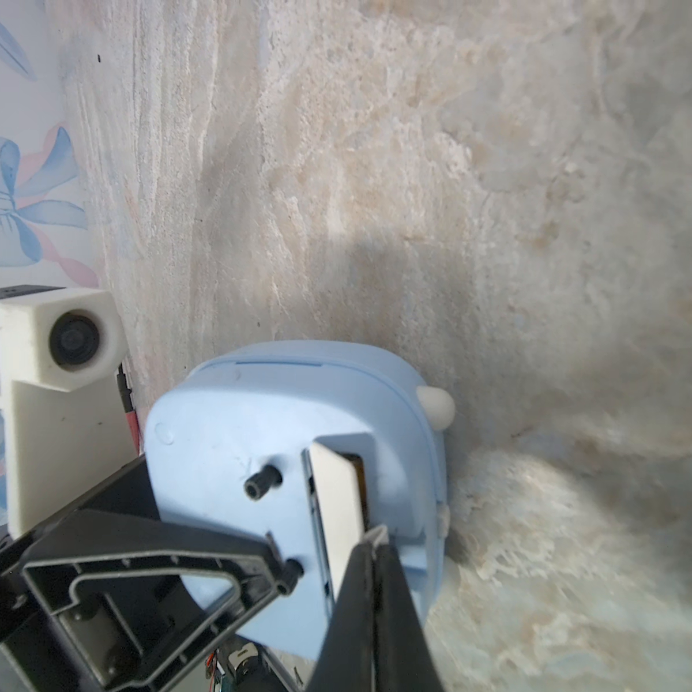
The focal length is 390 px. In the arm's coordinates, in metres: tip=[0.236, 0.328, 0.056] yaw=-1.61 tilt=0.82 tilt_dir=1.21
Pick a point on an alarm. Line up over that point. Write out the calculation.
Alarm: at (225, 444)
Where the gripper would land: (429, 532)
Offset right in the picture ≈ -0.044 m
Offset up in the picture ≈ 0.021 m
Picture right, in the arm's axes = (cos(yaw), sin(yaw)) = (cos(-1.61), sin(-1.61)) = (-0.039, -0.999)
Picture up, in the arm's axes = (-sin(yaw), cos(yaw)) = (0.999, -0.039)
Move = offset right × picture right + offset up × picture up = -0.044 × (-0.039, -0.999) + 0.021 × (0.999, -0.039) = (0.023, 0.043) m
Goal = tip + move = (0.236, 0.328) + (0.023, 0.043) = (0.259, 0.371) m
Distance to move = √(0.023² + 0.043²) = 0.049 m
Lined up before the move (within 0.02 m)? 0.049 ≥ 0.02, so no
